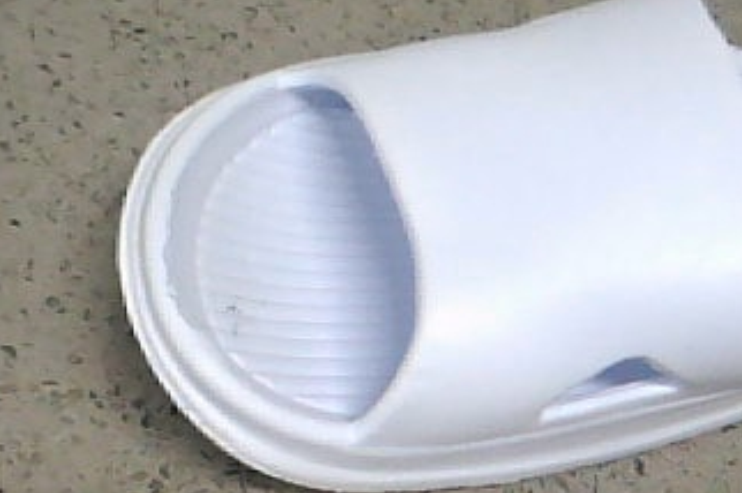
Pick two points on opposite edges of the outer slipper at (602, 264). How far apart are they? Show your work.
True size ~ 9.1 cm
Endpoints: (549, 16), (642, 449)
Apparent size = sqrt((642 - 549)**2 + (449 - 16)**2) = 443 px
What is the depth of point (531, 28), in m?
0.23
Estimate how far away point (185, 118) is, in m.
0.22
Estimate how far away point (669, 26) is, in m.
0.23
